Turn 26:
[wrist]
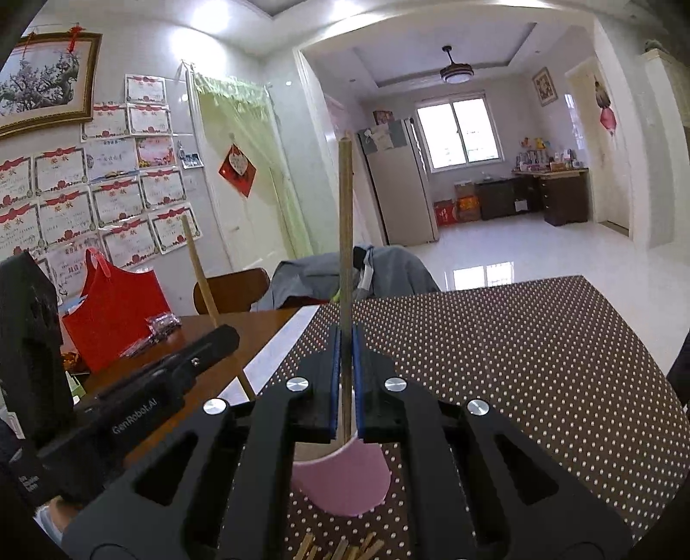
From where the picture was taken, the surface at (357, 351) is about 0.09 meters away.
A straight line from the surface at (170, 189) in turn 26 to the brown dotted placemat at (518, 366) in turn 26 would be 1.36 meters long.
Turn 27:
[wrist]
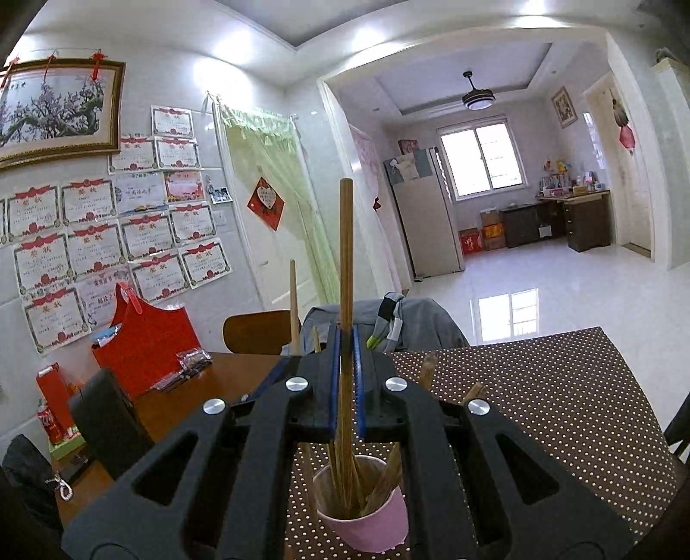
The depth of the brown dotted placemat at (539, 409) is 0.25 meters.
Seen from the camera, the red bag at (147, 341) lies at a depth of 0.67 meters.
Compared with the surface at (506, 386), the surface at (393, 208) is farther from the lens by 2.93 meters.
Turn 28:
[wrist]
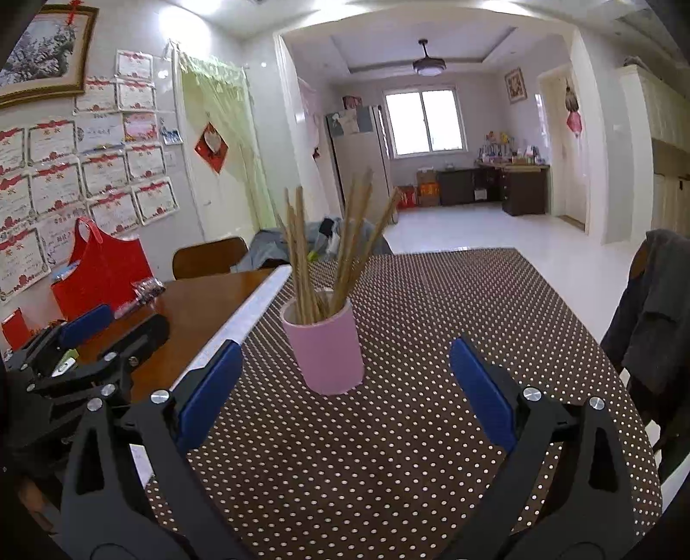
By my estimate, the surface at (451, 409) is 0.24 meters from the camera.
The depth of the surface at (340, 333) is 0.27 meters.
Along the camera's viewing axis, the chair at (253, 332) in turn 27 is 0.98 meters out.
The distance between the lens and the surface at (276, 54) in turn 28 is 1.77 meters.
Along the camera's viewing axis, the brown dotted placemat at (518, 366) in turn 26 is 0.25 meters out.
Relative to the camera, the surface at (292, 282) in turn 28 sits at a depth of 0.61 meters.
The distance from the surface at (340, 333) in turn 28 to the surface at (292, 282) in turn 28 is 0.37 meters.
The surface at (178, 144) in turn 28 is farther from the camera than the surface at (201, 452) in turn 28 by 1.01 meters.
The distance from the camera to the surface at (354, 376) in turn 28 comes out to 0.29 meters.
